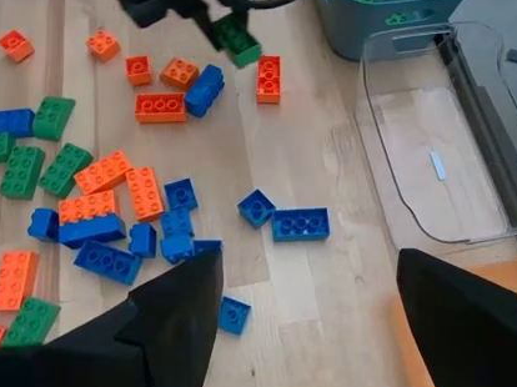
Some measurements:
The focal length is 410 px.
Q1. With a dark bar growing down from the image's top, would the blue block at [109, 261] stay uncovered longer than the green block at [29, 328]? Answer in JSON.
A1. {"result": "no"}

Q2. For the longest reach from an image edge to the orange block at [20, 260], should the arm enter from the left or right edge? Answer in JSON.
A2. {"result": "right"}

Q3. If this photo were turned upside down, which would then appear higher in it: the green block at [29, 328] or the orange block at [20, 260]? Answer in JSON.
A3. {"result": "the green block"}

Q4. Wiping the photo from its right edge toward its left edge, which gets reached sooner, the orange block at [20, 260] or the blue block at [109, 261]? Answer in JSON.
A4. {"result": "the blue block"}

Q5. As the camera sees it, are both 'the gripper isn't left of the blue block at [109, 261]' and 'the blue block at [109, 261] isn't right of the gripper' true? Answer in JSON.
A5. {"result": "yes"}

